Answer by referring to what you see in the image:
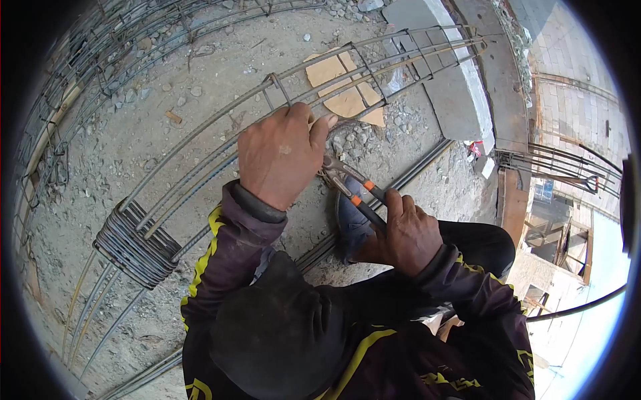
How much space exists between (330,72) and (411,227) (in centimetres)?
47.5

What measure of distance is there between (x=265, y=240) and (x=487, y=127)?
2.810 ft

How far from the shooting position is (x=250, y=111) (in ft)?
1.431

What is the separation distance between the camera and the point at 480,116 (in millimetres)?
527

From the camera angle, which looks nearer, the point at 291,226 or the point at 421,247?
the point at 421,247

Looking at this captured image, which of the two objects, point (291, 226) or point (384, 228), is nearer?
point (384, 228)

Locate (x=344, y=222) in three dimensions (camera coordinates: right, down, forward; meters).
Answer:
(0.056, 0.045, 0.542)

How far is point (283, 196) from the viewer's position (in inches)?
7.78

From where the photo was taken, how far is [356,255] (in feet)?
1.936

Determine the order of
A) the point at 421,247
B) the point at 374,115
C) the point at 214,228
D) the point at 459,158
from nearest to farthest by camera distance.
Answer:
the point at 214,228
the point at 421,247
the point at 374,115
the point at 459,158

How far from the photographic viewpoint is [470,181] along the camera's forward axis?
95.9 centimetres

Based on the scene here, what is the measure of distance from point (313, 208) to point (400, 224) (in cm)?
34.0

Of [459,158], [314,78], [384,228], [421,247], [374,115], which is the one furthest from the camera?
[459,158]

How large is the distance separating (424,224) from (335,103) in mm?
427

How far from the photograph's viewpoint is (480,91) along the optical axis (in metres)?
0.509

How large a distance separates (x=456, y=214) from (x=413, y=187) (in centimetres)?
45.2

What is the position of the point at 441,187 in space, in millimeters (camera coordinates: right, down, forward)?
(539, -84, 823)

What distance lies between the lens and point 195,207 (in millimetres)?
430

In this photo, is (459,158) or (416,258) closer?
(416,258)

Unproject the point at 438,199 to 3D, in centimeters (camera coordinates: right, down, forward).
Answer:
(52.4, -2.6, 83.2)

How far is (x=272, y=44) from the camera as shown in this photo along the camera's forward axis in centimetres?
39.8

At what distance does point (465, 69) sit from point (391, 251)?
669mm

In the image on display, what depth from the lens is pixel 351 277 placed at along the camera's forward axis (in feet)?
2.264
